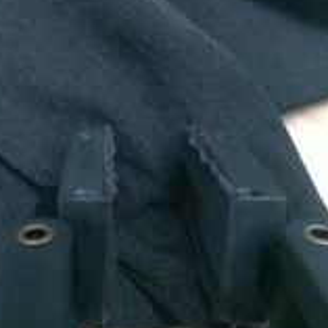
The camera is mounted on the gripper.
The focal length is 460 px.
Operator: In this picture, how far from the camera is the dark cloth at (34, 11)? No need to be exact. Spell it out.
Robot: eleven centimetres
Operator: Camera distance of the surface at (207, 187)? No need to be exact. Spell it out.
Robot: nine centimetres
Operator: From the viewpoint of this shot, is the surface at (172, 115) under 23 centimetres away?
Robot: yep
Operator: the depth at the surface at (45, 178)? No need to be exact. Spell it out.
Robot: ten centimetres
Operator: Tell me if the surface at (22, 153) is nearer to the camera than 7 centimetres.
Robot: nope
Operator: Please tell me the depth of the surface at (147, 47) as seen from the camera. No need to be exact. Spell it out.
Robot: eleven centimetres
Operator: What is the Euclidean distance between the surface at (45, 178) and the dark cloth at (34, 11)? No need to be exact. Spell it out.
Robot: four centimetres
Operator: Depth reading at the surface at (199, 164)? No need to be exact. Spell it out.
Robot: nine centimetres
